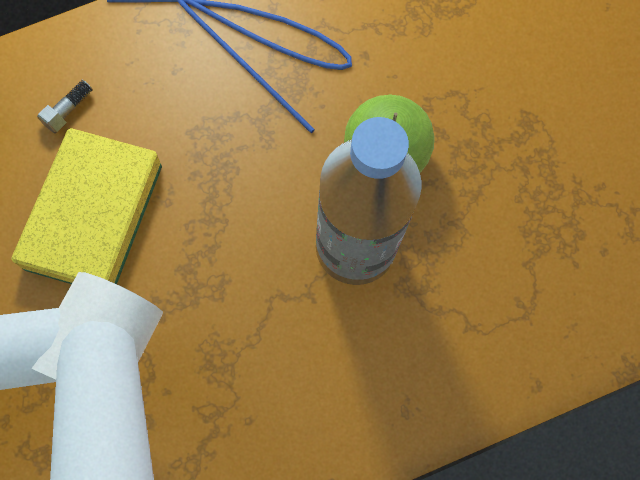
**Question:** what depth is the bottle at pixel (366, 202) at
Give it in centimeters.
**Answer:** It's about 41.5cm away.

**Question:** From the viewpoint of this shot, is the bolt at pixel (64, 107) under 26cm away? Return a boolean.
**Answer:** false

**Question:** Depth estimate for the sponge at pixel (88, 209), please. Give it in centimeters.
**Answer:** About 53.3cm from the camera.

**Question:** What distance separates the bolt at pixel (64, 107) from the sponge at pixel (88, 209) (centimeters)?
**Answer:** About 9.3cm.

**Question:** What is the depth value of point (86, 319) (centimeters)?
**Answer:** The camera is 40.7cm from point (86, 319).

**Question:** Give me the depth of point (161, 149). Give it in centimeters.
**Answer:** Depth: 57.7cm.

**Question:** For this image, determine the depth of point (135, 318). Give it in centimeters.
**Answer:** Looks like 41.7cm.

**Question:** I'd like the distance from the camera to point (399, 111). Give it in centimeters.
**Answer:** 52.5cm, roughly.

